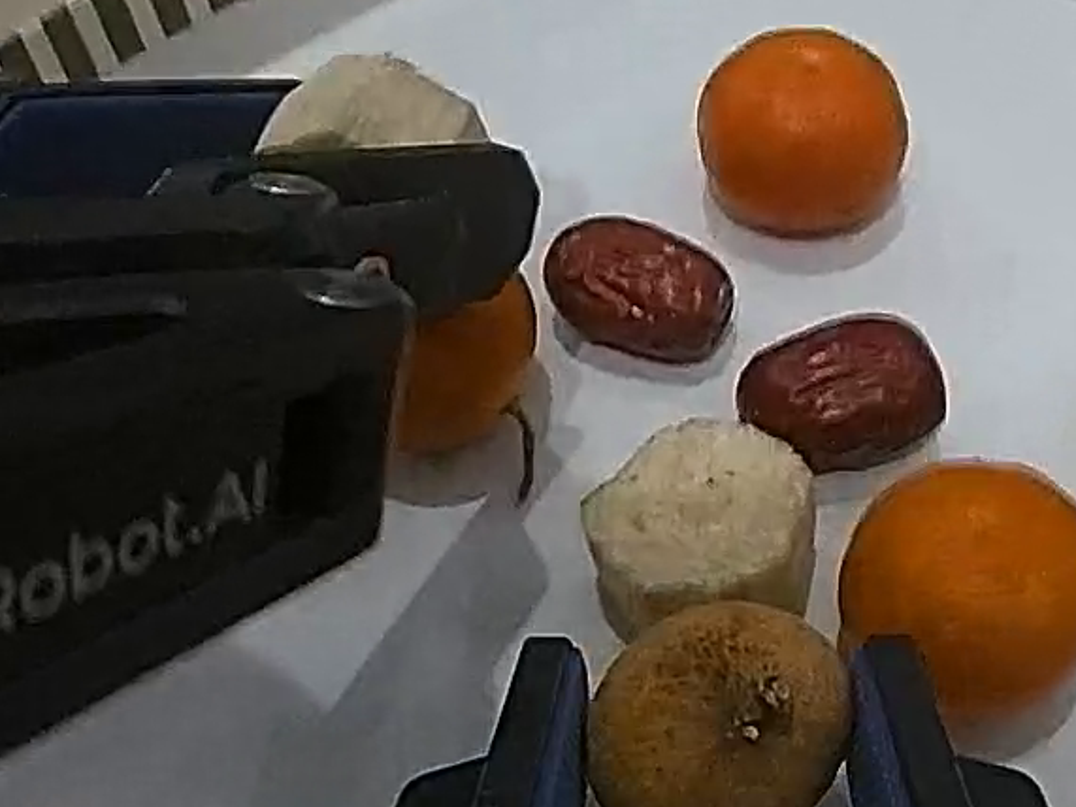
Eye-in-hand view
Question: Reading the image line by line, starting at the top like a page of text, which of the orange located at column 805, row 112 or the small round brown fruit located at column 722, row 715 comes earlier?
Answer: the orange

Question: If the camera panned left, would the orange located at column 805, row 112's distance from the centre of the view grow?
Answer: yes

